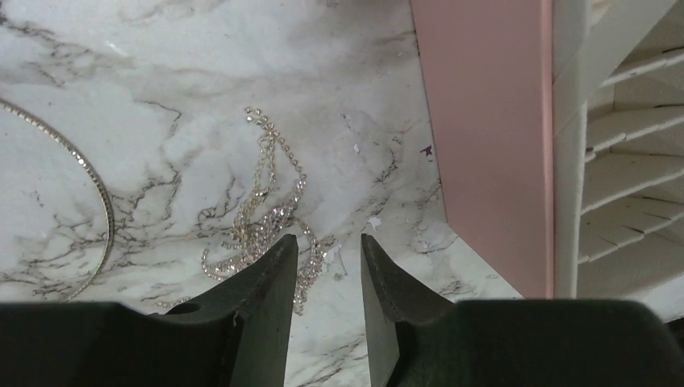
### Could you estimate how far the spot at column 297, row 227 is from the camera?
Approx. 0.179 meters

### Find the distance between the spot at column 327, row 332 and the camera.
Approx. 0.214 meters

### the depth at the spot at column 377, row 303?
Approx. 0.079 meters

